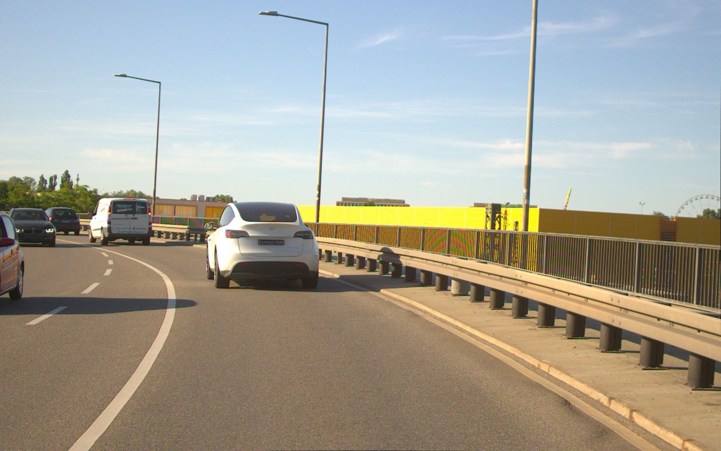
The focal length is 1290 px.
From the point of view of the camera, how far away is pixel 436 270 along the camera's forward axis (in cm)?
2336

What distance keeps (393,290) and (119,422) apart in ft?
44.9

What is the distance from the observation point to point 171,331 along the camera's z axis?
15070mm

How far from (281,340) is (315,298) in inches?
240

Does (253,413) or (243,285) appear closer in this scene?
(253,413)

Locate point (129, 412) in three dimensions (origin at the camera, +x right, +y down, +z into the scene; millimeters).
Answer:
(-1648, 1366, 9262)

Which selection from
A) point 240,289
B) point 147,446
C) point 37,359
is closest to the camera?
point 147,446

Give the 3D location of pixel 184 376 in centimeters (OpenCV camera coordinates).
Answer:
(-151, 135, 1125)

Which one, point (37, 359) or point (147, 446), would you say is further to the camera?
point (37, 359)

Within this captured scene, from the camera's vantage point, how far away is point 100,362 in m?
12.1

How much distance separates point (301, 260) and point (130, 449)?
1505 cm

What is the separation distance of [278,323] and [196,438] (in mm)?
7901

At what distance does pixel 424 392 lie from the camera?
411 inches

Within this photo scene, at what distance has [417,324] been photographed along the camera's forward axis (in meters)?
16.4

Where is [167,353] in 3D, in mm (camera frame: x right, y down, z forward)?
(-1911, 1318, 12899)

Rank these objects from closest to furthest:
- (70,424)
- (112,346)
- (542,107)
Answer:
1. (70,424)
2. (112,346)
3. (542,107)

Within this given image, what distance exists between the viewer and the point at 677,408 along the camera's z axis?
933 centimetres

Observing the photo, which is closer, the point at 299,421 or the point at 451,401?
the point at 299,421

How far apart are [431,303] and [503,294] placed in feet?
5.55

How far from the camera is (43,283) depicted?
2342 centimetres

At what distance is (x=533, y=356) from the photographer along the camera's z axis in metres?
12.9

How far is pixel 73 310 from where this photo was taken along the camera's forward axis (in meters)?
17.9

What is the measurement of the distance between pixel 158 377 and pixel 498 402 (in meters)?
3.00
